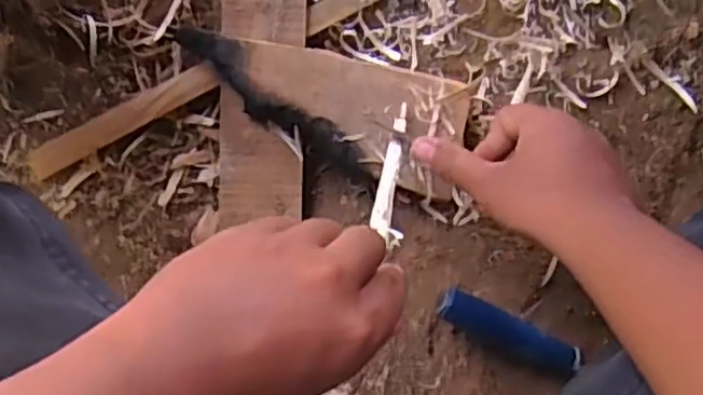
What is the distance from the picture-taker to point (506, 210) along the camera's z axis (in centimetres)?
42.2

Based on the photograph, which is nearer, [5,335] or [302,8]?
[5,335]

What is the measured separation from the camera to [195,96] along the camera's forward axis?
0.538 meters

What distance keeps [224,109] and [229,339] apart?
277mm

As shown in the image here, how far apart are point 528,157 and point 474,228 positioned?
0.127 meters

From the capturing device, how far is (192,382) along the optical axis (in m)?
0.277

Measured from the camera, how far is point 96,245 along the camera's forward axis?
52.7 cm

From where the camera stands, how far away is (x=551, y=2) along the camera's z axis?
0.570 m

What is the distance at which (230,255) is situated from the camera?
12.28 inches

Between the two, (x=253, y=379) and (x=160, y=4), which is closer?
(x=253, y=379)

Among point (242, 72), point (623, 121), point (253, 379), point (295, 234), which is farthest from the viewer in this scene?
point (623, 121)

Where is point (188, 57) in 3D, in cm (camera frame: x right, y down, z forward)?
(-11.8, -10.1, 54.5)

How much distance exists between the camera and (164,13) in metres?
0.540

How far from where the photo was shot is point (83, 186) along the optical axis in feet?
1.728

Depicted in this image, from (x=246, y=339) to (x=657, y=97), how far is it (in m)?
0.421

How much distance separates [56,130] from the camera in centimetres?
52.8

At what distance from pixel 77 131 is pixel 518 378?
1.184 feet

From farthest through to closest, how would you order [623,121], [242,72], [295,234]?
[623,121]
[242,72]
[295,234]

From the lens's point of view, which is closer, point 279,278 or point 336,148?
point 279,278

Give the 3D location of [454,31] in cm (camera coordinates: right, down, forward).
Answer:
(7.7, -12.4, 56.5)

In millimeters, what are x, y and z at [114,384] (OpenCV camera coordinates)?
(-83, 66, 264)

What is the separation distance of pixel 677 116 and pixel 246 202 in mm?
333

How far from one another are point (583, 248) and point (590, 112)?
0.757 feet
